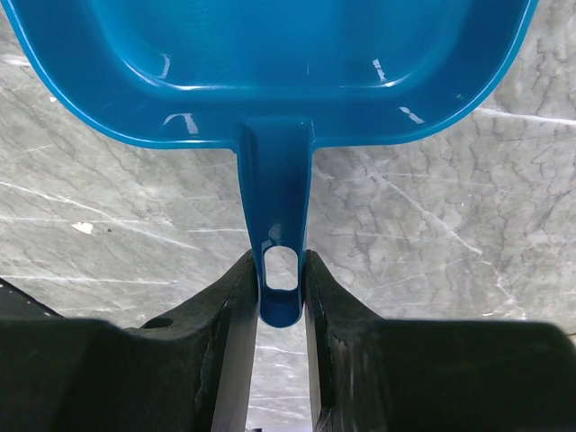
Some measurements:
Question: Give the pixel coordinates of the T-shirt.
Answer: no T-shirt visible

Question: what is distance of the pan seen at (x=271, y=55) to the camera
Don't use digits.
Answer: one hundred five millimetres

